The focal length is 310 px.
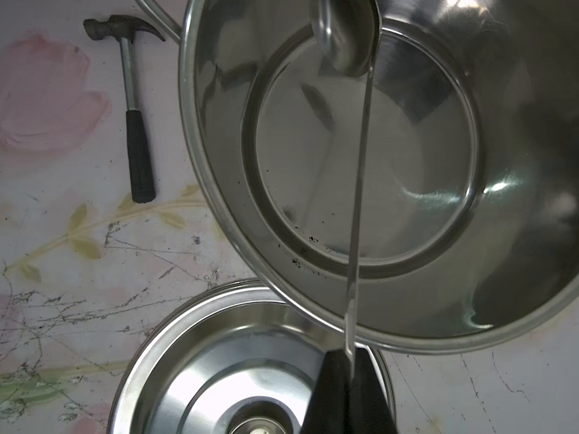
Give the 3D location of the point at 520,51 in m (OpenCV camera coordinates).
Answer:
(0.190, -0.127, 0.219)

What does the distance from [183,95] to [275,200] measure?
176 mm

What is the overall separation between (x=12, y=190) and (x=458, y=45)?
44.4cm

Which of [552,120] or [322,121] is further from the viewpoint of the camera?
[322,121]

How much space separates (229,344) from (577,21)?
0.370 metres

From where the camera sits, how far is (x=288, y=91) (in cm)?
31.9

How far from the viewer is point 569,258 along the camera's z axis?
0.165m

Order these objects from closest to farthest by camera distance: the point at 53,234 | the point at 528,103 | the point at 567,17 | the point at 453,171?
the point at 567,17 → the point at 528,103 → the point at 453,171 → the point at 53,234

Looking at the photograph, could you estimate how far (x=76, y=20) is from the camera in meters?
0.330

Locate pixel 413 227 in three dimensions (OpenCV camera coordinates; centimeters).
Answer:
(13.3, 1.0, 31.6)

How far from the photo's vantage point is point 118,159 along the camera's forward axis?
13.04 inches

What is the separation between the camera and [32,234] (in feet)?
1.103

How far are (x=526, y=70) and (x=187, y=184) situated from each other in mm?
323

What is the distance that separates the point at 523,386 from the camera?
0.318m

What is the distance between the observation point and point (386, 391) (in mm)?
321

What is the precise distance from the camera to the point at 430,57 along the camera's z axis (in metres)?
0.306

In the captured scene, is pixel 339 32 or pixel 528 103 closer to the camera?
pixel 339 32

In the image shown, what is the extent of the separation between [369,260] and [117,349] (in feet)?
0.818

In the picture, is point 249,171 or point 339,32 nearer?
point 339,32

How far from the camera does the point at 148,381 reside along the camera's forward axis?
1.080 feet

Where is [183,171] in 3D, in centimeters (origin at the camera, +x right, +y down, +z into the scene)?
(-10.0, -4.4, 32.9)

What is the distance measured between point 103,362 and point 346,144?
0.300 m

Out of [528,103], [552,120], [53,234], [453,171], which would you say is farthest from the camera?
[53,234]
